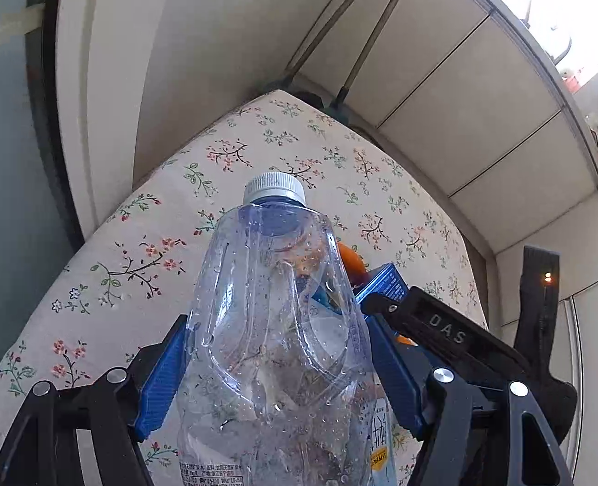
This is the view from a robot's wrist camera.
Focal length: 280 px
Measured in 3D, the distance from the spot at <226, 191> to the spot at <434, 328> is 228 millimeters.
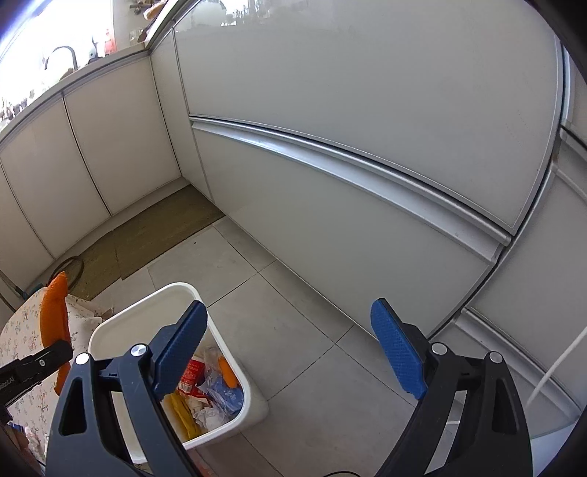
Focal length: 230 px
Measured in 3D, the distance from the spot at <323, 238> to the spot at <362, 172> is 147 millimeters.
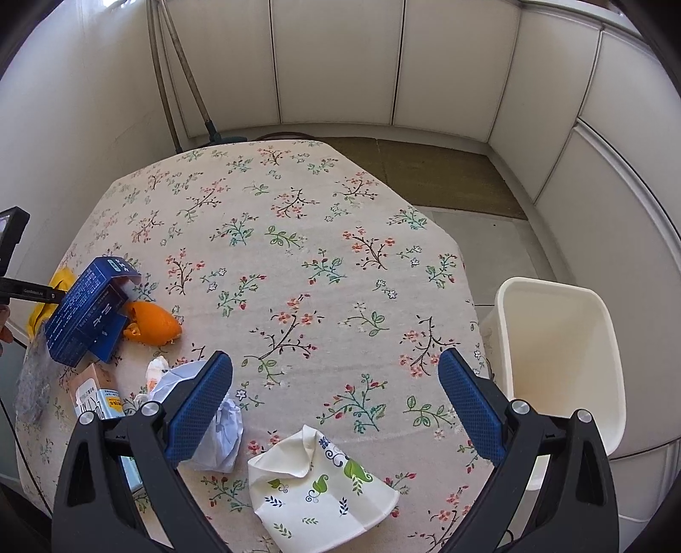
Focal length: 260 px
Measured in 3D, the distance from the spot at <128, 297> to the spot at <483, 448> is 310 millimeters.
